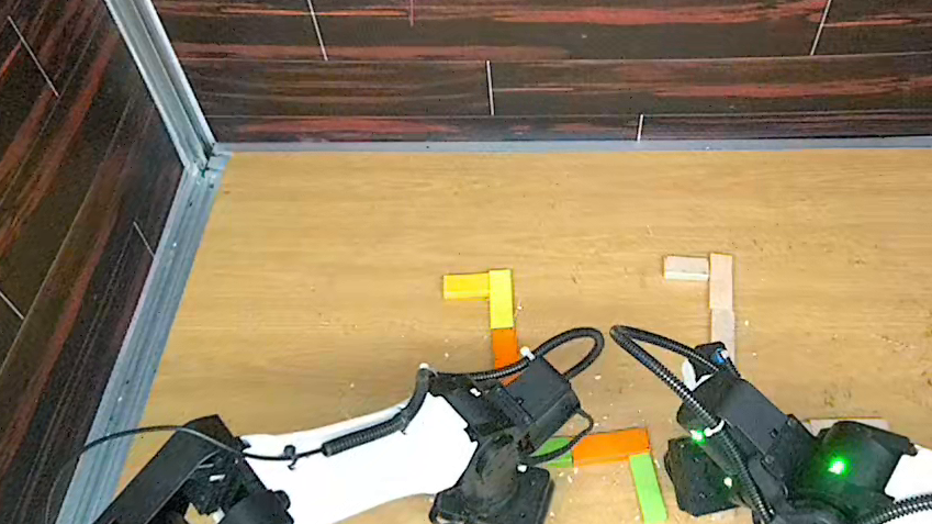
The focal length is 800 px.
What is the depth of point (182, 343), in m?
1.02
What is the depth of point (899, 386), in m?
0.96
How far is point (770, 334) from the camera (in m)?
1.02
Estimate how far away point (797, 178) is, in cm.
116.7
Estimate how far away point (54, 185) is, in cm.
89.0
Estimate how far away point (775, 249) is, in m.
1.09
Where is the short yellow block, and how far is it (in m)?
(460, 288), 1.035 m
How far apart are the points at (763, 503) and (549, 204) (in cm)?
61.0
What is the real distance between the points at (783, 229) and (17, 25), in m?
0.95
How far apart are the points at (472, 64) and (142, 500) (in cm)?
77.2
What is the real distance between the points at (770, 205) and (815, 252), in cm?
9.5
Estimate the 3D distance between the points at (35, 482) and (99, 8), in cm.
56.5
